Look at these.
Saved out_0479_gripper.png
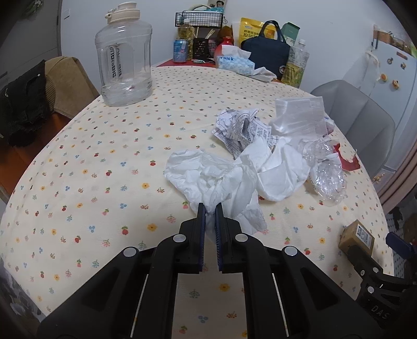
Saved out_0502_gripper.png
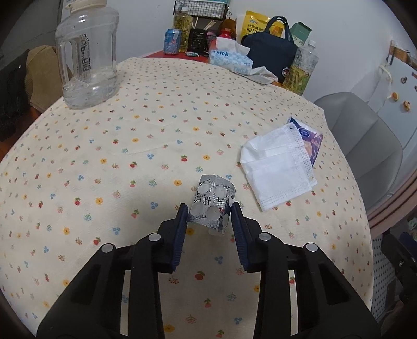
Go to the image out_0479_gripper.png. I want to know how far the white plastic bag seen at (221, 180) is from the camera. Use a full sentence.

In camera coordinates, the white plastic bag seen at (221, 180) has a depth of 118 millimeters.

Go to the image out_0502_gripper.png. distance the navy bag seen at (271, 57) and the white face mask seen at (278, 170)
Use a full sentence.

distance from the navy bag seen at (271, 57) to the white face mask seen at (278, 170) is roughly 538 millimeters

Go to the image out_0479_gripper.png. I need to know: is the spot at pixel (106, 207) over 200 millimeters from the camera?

no

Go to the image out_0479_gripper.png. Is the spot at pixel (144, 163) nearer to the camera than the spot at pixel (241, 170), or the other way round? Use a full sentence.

When the spot at pixel (241, 170) and the spot at pixel (144, 163) are compared by distance to the camera, the closer is the spot at pixel (241, 170).

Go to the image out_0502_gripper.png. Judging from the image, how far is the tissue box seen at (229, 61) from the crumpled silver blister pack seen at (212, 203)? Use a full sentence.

The direct distance between the tissue box seen at (229, 61) and the crumpled silver blister pack seen at (212, 203) works out to 468 millimeters.

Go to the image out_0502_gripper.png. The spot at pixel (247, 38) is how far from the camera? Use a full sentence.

The camera is separated from the spot at pixel (247, 38) by 467 millimeters.

